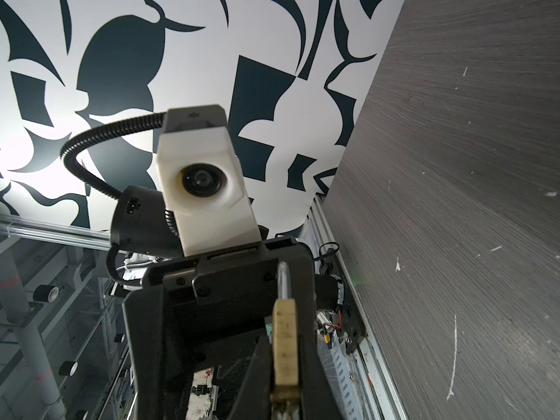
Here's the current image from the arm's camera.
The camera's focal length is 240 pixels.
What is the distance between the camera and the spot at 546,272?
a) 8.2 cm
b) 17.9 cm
b
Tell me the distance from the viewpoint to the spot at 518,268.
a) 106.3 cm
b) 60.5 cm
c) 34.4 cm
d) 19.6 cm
d
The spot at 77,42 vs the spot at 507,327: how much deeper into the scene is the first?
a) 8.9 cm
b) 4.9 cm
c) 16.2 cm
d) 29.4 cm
d
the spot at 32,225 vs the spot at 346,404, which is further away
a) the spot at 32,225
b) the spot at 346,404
a
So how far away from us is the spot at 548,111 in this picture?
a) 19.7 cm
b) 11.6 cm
a
